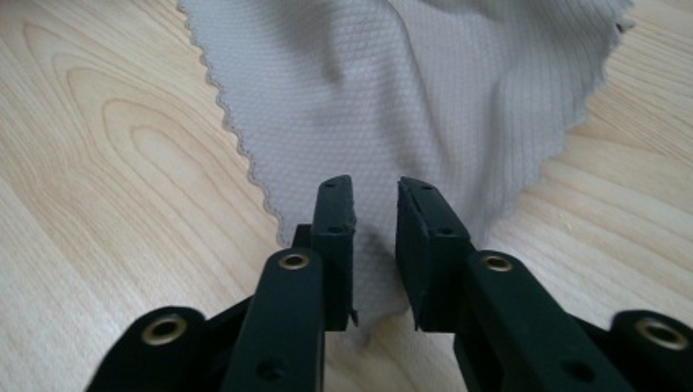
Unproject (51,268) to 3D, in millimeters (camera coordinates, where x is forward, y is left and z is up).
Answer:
(117, 98, -24)

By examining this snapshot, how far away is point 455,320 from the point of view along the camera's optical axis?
0.08 meters

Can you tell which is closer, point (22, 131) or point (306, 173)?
point (306, 173)

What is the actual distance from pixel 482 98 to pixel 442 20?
5.3 centimetres

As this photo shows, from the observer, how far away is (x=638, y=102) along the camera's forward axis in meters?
0.15

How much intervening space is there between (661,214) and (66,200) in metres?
0.21

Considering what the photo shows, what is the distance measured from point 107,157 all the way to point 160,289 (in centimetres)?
6.2

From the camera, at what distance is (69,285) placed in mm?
115

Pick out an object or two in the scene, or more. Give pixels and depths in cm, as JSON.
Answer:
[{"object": "cloth", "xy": [409, 90], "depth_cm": 13.4}]

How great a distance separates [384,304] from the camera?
95 millimetres

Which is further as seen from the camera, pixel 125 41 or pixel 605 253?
pixel 125 41

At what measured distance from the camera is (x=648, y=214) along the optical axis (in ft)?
0.41

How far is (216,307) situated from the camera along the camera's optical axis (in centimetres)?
11.1

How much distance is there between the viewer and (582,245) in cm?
12.0

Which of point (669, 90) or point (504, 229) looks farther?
point (669, 90)

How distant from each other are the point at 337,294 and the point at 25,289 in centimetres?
11.0

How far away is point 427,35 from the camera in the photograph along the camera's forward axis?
0.557 ft

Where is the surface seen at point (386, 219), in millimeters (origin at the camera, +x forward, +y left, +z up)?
(108, -12, -7)
